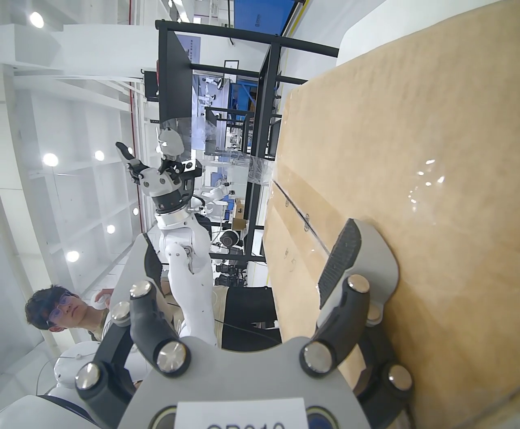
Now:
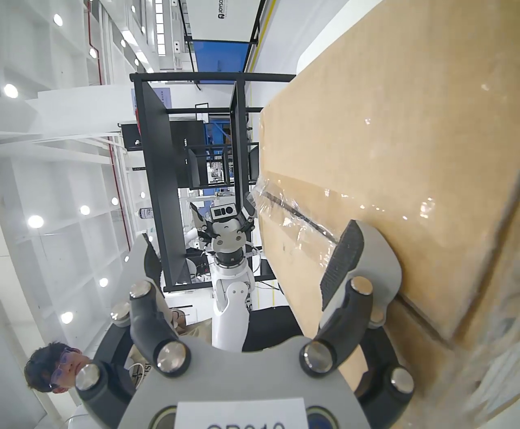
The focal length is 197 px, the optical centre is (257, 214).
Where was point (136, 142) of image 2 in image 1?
[157, 93]
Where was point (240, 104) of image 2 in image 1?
[271, 72]
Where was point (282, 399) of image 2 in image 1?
on the gripper
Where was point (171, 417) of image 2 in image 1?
on the gripper
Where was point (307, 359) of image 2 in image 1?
on the gripper
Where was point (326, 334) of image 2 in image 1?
on the gripper
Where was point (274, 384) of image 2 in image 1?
on the gripper
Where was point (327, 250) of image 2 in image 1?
hidden
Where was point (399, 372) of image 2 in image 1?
on the gripper
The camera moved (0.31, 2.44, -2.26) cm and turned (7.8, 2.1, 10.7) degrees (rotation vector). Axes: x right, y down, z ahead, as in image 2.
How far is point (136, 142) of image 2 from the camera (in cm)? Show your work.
Same point in image 1: (157, 93)
Lens distortion: too large to triangulate
Estimated depth: about 304.2 cm
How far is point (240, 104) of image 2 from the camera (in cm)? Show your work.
Same point in image 1: (271, 72)
Lens distortion: too large to triangulate
Estimated depth: about 64.0 cm
